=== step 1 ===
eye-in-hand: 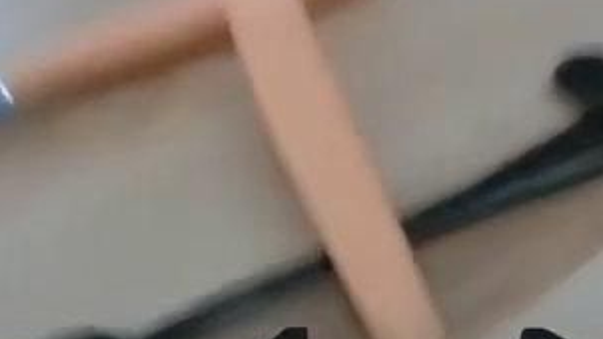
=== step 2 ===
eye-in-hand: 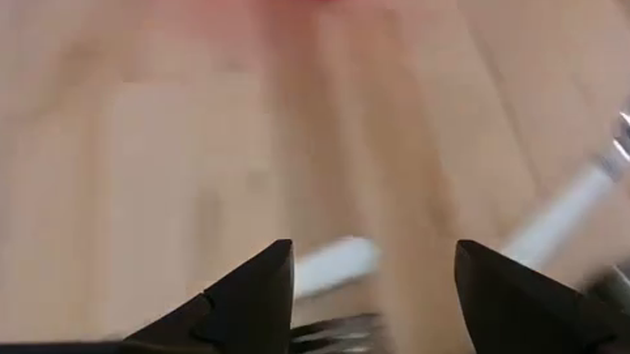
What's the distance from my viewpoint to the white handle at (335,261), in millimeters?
190mm.
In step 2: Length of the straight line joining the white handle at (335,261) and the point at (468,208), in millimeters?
71mm.
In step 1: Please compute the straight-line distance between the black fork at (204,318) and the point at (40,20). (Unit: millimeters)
105mm.
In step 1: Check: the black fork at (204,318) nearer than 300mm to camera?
Yes.
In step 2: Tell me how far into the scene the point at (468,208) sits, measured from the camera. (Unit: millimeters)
202mm.
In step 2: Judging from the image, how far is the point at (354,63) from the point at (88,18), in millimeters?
166mm.
